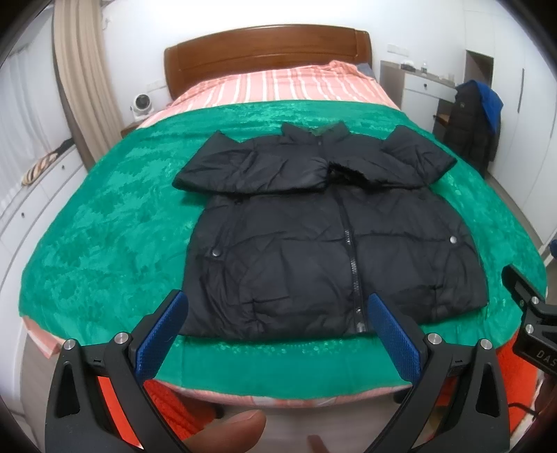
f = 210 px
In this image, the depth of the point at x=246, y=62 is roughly 136.9cm.
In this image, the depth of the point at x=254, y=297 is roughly 23.6cm.
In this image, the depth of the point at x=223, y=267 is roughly 27.8cm.
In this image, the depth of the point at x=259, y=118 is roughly 79.2cm.
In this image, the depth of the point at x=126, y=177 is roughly 54.4cm.
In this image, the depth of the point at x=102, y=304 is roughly 26.7cm.
